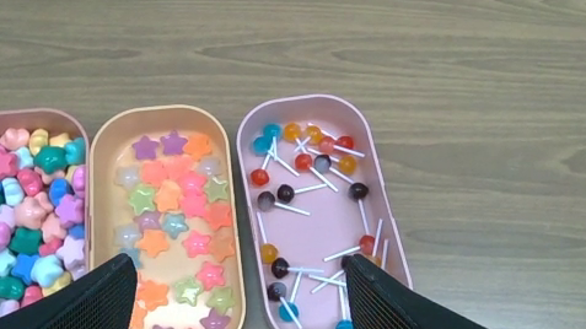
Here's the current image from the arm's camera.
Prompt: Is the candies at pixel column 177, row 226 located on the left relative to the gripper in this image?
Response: yes

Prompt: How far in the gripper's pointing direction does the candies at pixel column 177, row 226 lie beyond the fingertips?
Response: 0.144 metres or so.

